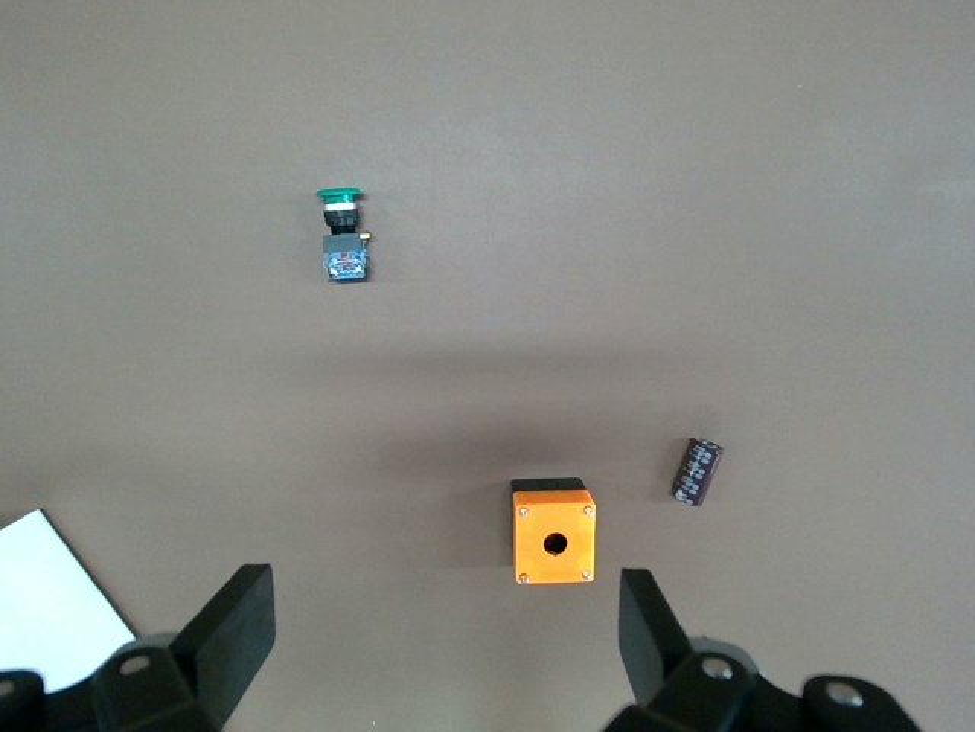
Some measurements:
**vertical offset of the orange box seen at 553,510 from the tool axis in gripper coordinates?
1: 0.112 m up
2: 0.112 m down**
2

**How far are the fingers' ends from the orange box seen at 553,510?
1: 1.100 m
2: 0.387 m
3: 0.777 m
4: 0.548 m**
2

